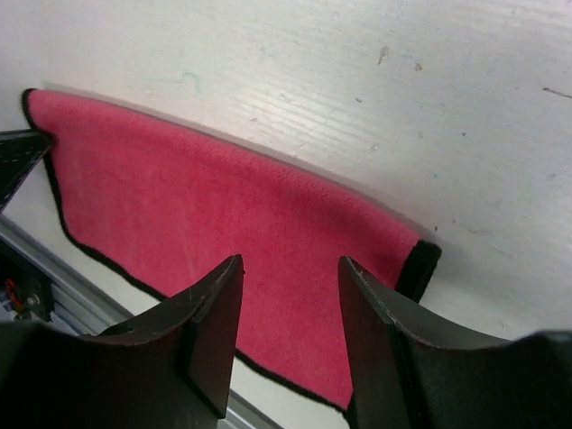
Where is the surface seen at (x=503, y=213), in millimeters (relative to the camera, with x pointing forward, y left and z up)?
(140, -88, 1)

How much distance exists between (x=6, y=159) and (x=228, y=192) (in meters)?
0.176

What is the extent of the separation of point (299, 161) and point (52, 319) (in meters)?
0.413

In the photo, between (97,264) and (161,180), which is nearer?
(161,180)

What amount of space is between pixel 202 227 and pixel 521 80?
0.178 metres

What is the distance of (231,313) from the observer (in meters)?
0.123

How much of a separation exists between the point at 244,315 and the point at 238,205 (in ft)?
0.249

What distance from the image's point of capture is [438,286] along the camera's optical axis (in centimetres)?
16.6

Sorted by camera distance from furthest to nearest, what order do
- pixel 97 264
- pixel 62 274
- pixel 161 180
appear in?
pixel 62 274 → pixel 97 264 → pixel 161 180

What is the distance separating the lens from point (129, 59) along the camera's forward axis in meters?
0.217

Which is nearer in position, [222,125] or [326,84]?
[326,84]

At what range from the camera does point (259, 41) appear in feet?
0.555

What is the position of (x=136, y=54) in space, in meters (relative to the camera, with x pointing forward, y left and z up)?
(0.212, 0.089, 0.095)

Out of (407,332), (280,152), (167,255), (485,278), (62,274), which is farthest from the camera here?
(62,274)

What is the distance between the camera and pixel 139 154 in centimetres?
23.3

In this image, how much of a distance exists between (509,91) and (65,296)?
1.448ft

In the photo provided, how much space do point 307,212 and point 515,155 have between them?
0.093 m

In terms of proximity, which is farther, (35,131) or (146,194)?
(35,131)

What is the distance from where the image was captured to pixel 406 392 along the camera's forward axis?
61mm

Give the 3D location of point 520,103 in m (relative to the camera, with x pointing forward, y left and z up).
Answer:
(0.125, -0.084, 0.040)

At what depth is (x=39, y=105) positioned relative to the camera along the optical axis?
259 mm

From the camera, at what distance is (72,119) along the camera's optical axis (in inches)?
9.85

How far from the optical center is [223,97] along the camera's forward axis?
0.191 meters
